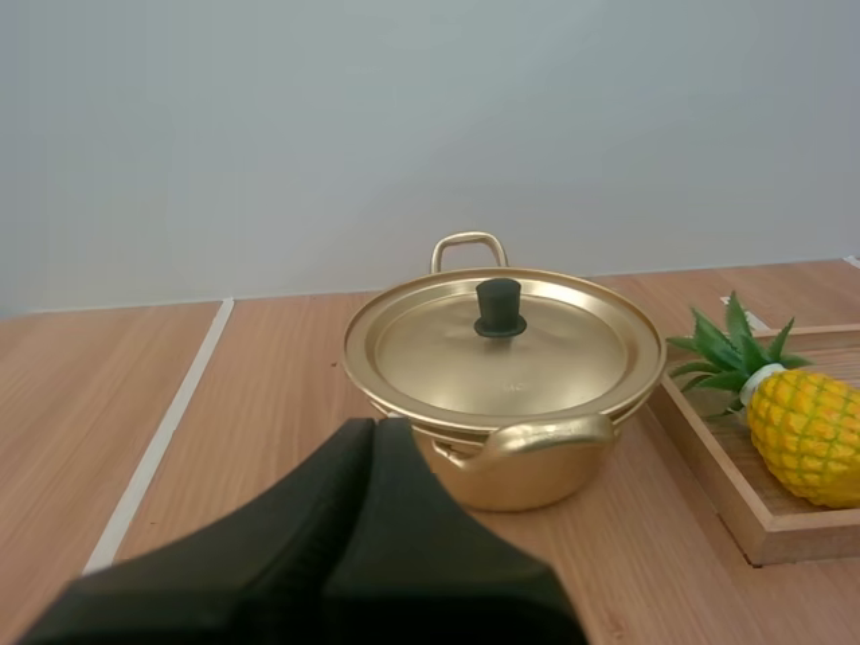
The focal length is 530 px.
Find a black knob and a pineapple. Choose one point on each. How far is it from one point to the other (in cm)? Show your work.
Black knob: pixel (500, 321), depth ~ 27.9 cm
Pineapple: pixel (801, 415), depth ~ 24.6 cm
Offset across the image ~ 14.7 cm
Depth offset = 27.9 - 24.6 = 3.3 cm
Distance = sqrt(offset across the image**2 + depth offset**2) = sqrt(14.7**2 + 3.3**2) = 15.1 cm
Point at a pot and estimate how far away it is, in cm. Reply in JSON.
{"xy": [518, 370], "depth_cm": 25.9}
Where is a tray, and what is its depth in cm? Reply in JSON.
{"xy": [774, 524], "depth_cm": 23.7}
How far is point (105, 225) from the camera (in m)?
0.45
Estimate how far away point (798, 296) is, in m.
0.46
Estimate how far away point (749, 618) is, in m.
0.22
